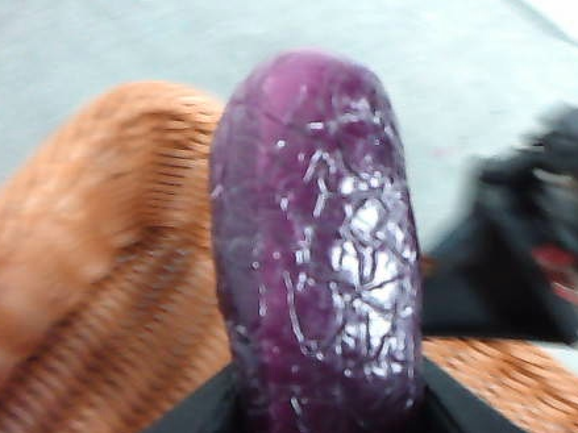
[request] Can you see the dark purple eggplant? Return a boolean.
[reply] True
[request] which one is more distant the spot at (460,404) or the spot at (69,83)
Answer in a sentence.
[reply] As for the spot at (460,404) and the spot at (69,83), the farther away is the spot at (69,83).
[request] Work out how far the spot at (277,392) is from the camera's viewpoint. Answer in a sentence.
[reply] The spot at (277,392) sits 3.5 in from the camera.
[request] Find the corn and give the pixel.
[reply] I don't see any corn in this image.
